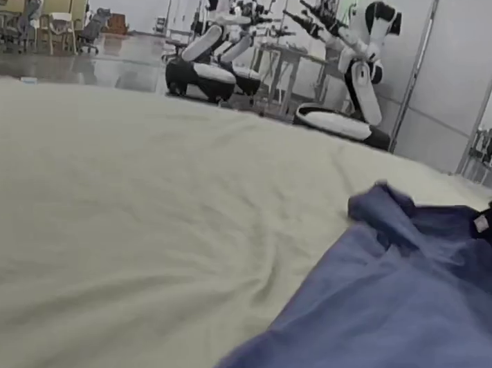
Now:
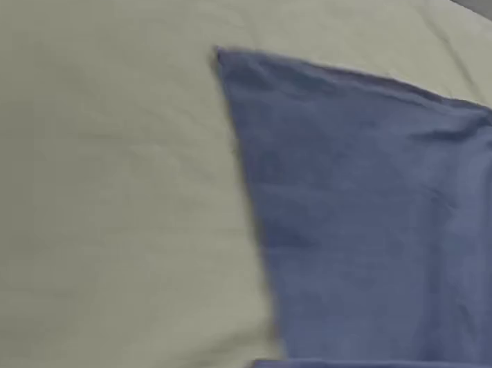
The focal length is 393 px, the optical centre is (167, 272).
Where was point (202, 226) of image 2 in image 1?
[147, 243]
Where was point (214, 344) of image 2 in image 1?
[150, 284]
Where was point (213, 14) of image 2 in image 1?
[167, 154]
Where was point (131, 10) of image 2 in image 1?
[114, 147]
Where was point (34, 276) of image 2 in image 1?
[54, 251]
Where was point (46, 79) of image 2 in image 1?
[61, 175]
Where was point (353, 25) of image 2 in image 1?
[267, 164]
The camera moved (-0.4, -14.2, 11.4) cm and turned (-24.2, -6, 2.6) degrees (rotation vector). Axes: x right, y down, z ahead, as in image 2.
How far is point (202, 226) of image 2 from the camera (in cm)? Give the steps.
Same point in image 1: (147, 243)
Lens distortion: small
With the camera's turn undone = (147, 243) rotated by (24.2, 6, -2.6) degrees = (183, 59)
Disparity in y = 59 - 226 = -167 px
Pixels from centre = 59 - 272 = -213 px
Depth = (focal length × move down - pixels from centre × move ahead) / disparity = (393 × (-14.2) - (-213) × 11.4) / (-167) = (-5580.6 - (-2428.2)) / (-167) = -3152.4 / (-167) = 18.9 cm
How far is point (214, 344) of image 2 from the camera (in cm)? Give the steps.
Same point in image 1: (150, 284)
Lens distortion: small
With the camera's turn undone = (150, 284) rotated by (24.2, 6, -2.6) degrees = (189, 109)
Disparity in y = 109 - 344 = -235 px
Pixels from centre = 109 - 272 = -163 px
Depth = (focal length × move down - pixels from centre × move ahead) / disparity = (393 × (-14.2) - (-163) × 11.4) / (-235) = (-5580.6 - (-1858.2)) / (-235) = -3722.4 / (-235) = 15.8 cm
